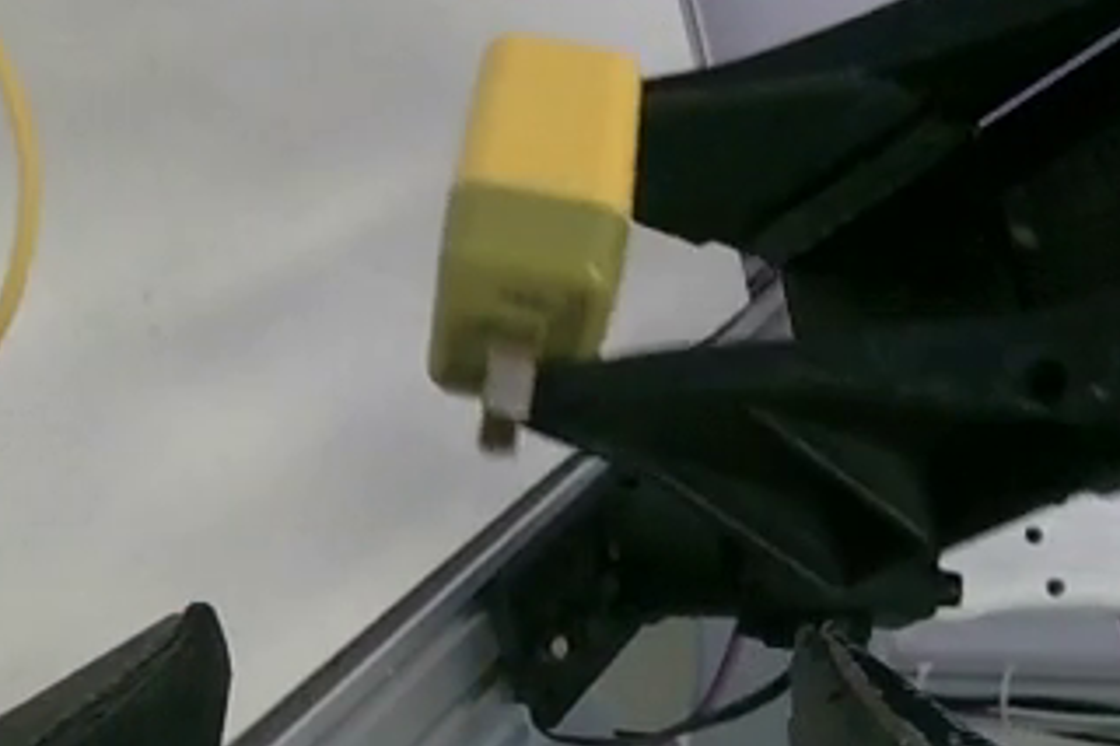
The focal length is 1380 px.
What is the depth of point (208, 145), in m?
0.437
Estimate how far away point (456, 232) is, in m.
0.194
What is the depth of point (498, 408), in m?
0.211
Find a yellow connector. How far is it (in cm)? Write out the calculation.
Position in the image: (544, 180)
Edge pixels: (516, 355), (568, 44)
Size in the image = sqrt((568 - 516)**2 + (355 - 44)**2) = 315 px
True size ~ 4.9 cm
Depth = focal length * true size / size in the image = 1380 * 4.9 / 315 = 21.5 cm
